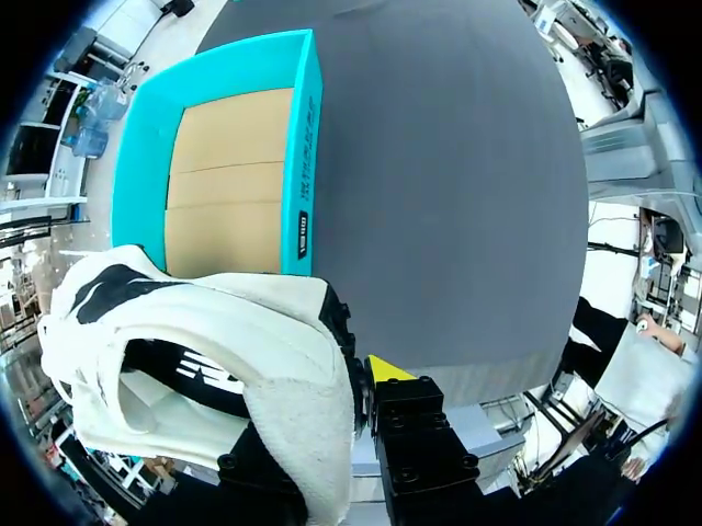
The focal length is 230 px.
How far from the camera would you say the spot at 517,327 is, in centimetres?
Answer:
38 cm from the camera.
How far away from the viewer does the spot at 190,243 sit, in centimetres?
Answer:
That's 34 cm.
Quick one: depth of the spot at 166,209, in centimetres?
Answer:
I'd estimate 32 cm.
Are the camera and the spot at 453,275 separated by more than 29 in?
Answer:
Nope.
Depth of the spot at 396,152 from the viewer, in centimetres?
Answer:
Its depth is about 32 cm.
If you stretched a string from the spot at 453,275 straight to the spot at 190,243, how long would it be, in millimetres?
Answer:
Around 453 mm.
